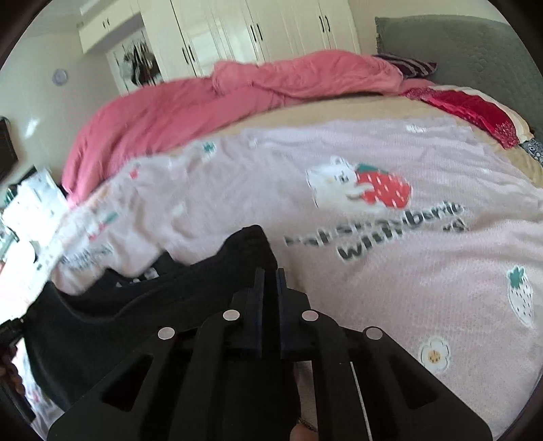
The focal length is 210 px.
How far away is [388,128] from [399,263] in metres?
0.395

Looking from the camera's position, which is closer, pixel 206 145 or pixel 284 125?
pixel 206 145

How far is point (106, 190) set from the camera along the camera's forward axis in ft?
2.087

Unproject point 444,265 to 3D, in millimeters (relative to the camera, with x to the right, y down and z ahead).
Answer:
(178, 44, 153)

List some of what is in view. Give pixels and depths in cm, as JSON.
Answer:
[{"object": "bed", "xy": [373, 288], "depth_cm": 16.7}]

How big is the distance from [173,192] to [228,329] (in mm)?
398

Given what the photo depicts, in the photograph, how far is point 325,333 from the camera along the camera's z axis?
0.062m

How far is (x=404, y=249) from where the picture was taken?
0.181m

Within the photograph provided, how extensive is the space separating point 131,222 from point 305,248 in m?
0.346

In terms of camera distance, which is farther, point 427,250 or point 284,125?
point 284,125

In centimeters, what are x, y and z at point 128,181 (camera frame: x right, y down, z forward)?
(-44.9, -13.1, 54.1)

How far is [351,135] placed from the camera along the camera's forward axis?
38.7cm

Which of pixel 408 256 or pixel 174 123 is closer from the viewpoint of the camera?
pixel 408 256

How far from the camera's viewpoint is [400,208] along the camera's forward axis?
0.222 meters

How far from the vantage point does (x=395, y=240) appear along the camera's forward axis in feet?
0.629

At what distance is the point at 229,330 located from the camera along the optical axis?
0.067m

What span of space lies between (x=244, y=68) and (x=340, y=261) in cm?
100.2

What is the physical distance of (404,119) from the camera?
17.99 inches
